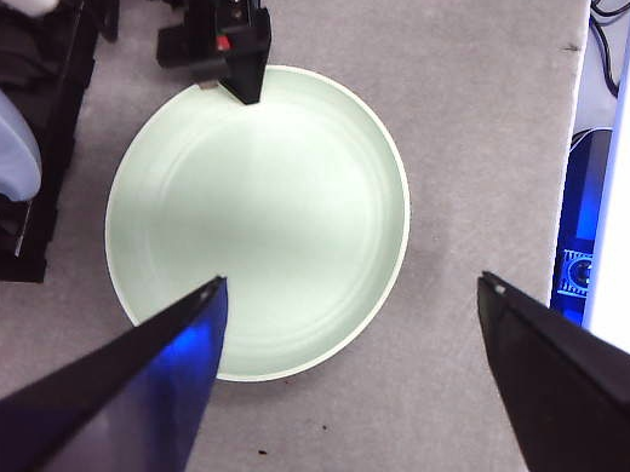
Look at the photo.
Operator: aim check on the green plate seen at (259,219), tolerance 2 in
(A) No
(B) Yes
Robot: A
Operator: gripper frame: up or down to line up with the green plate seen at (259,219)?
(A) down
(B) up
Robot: A
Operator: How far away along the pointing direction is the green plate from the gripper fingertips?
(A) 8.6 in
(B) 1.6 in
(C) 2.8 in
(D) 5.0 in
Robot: A
